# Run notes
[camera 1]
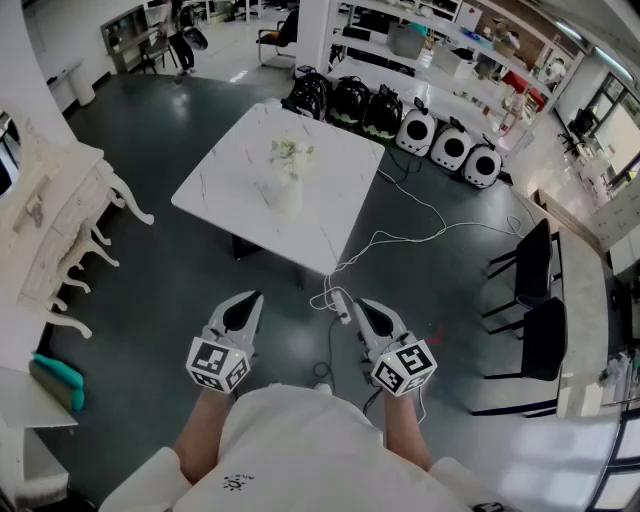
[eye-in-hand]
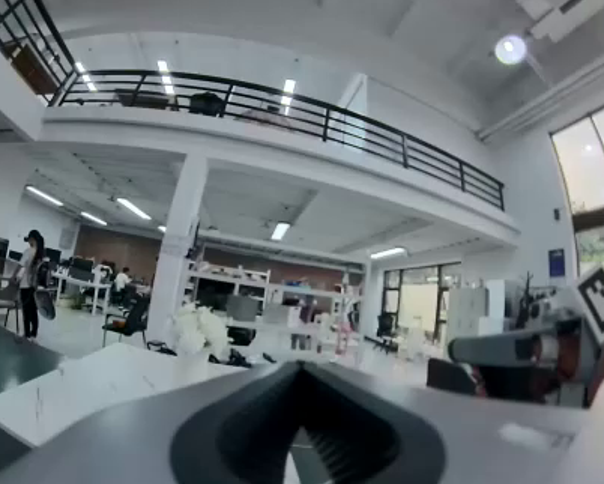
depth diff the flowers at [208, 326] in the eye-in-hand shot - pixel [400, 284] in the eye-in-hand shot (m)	-6.46
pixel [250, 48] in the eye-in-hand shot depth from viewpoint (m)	4.43
